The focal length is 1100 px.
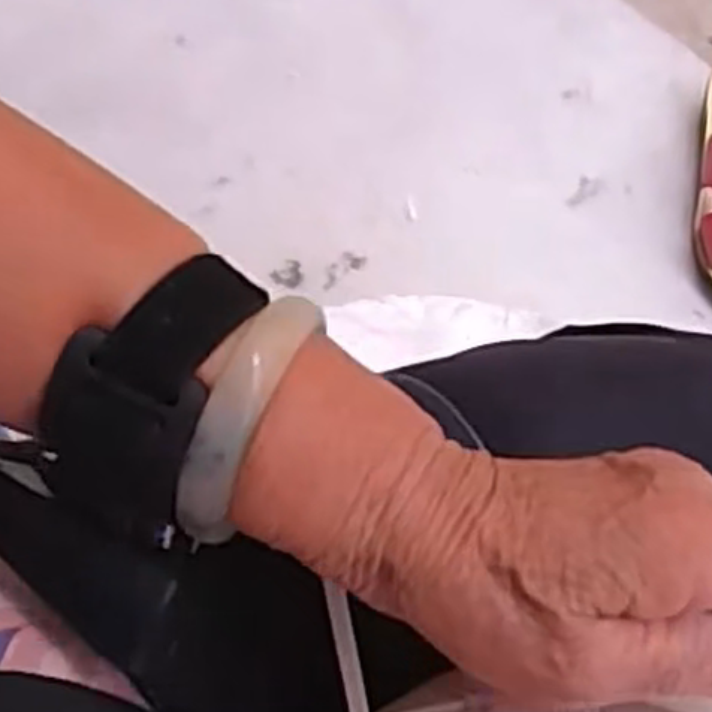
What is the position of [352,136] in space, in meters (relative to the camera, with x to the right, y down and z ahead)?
(0.000, -0.182, 0.928)

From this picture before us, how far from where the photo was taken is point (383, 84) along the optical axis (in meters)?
0.949

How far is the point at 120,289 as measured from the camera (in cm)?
27.0

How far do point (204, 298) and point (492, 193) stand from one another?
65.1 cm

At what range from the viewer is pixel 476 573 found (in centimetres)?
24.9

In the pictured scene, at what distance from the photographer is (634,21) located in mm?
961

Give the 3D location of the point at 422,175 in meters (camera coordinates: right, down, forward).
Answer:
(0.057, -0.147, 0.910)

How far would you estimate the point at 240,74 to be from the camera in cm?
96.2

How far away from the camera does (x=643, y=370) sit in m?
0.374

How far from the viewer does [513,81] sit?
93.8 cm

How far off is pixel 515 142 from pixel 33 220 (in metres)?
0.691

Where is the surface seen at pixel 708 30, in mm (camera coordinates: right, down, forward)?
(314, -288, 961)

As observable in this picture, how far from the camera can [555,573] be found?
9.61 inches

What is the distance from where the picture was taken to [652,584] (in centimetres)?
24.1
